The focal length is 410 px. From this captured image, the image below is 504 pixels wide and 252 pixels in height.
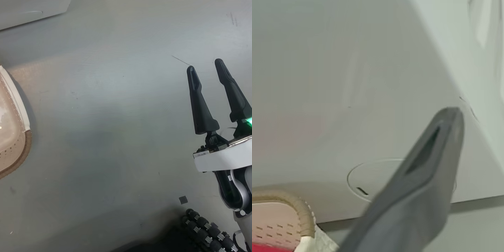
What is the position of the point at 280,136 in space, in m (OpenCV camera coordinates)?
(-0.080, 0.008, 0.405)

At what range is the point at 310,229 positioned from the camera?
0.39 metres

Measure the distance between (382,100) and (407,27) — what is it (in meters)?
0.08

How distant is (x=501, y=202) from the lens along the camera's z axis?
47.3 centimetres

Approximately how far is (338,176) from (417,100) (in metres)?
0.14

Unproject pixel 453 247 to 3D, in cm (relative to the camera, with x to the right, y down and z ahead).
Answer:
(8.2, 13.7, 46.8)

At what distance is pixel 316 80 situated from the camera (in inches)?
13.49

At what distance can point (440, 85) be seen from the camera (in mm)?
323

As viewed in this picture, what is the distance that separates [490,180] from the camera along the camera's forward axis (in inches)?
16.69

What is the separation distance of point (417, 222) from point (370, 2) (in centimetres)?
21.6

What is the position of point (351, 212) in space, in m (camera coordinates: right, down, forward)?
(-0.028, 0.097, 0.506)

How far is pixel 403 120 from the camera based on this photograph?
1.197 feet

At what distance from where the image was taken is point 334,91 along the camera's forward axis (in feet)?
1.14

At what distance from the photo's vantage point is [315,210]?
508 millimetres

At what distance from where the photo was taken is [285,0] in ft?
0.95
